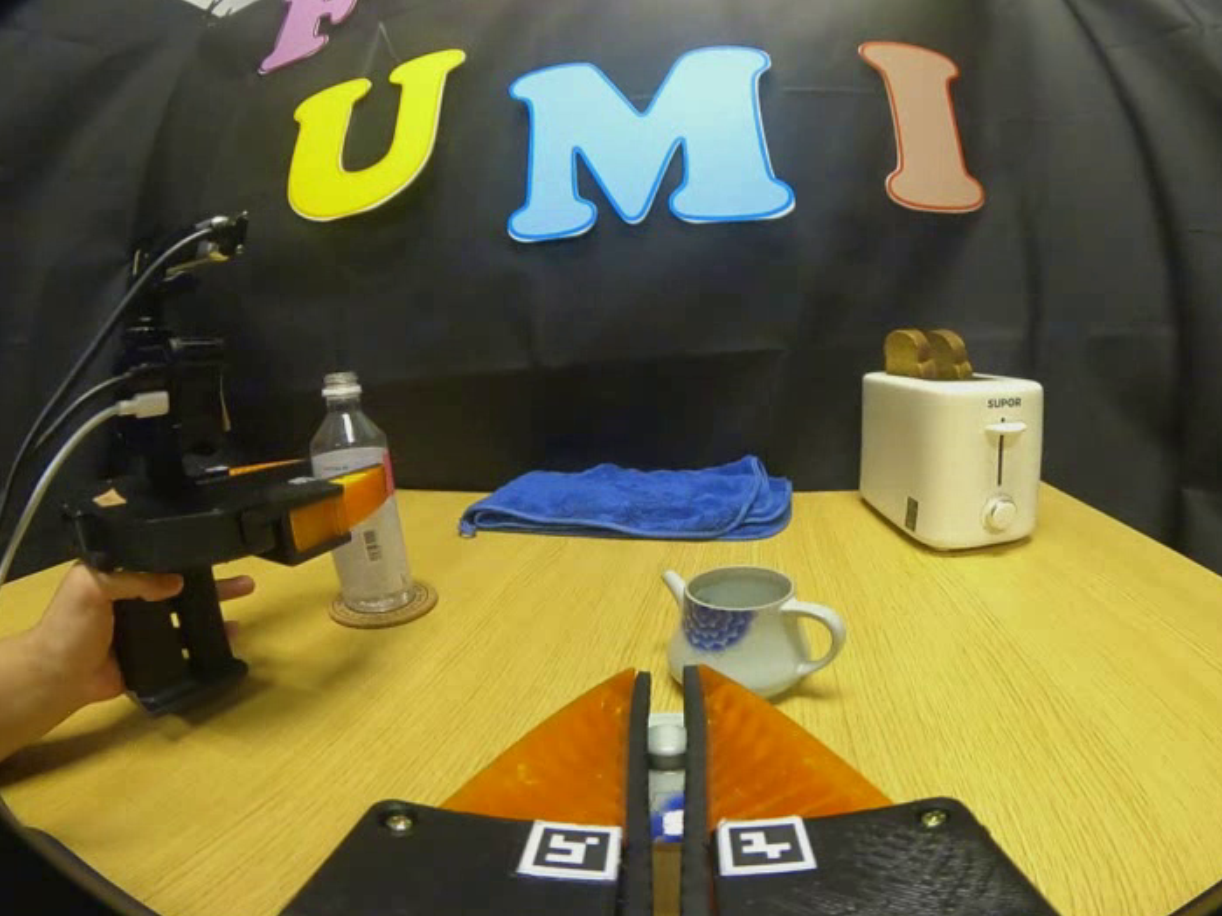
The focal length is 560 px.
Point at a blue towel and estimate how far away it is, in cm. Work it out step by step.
Location: (722, 500)
Opposite edges: (486, 498), (791, 498)
Size in pixels = 791 - 486 = 305 px
Real size ≈ 33.9 cm
Distance = focal length × real size / size in pixels = 560 × 33.9 / 305 = 62.2 cm
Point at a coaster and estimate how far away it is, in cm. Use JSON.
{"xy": [420, 605], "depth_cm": 38.3}
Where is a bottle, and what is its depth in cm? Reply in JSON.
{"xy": [350, 443], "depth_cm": 34.6}
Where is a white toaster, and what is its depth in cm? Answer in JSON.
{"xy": [948, 430], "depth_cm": 42.4}
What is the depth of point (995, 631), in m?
0.297
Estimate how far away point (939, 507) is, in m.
0.439
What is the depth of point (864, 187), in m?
0.606
